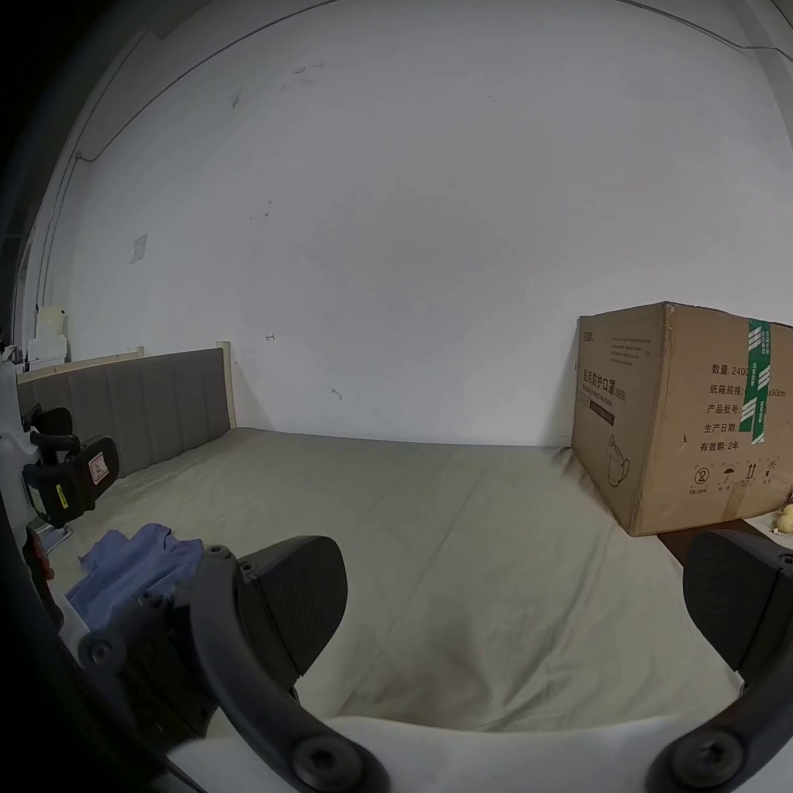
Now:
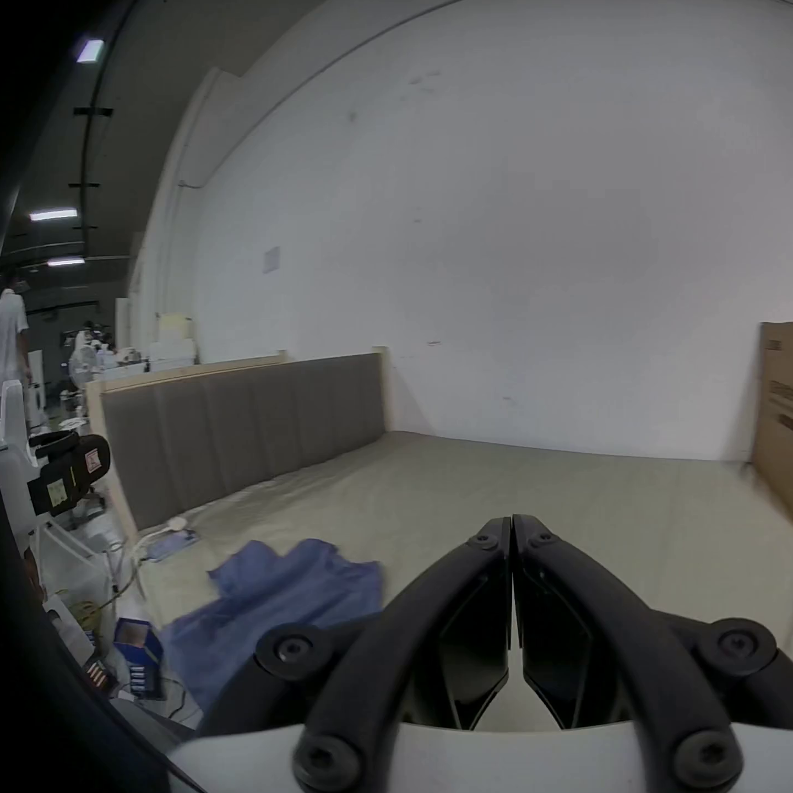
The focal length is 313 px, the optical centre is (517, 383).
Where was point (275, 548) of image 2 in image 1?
[126, 534]
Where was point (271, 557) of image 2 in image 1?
[122, 541]
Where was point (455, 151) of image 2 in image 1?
[311, 147]
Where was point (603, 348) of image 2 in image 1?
[420, 341]
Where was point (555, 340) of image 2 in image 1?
[376, 333]
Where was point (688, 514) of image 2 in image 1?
[488, 496]
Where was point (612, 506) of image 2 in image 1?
[414, 489]
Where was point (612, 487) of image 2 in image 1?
[421, 472]
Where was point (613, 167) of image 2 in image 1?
[449, 168]
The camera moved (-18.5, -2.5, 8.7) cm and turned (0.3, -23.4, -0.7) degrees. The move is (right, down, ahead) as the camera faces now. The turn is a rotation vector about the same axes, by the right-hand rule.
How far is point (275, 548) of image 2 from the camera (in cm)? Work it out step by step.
Same point in image 1: (126, 534)
Lens distortion: too large to triangulate
Depth by eye ≈ 47.0 cm
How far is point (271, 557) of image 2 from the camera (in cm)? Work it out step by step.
Same point in image 1: (122, 541)
Lens distortion: too large to triangulate
Depth by eye ≈ 43.5 cm
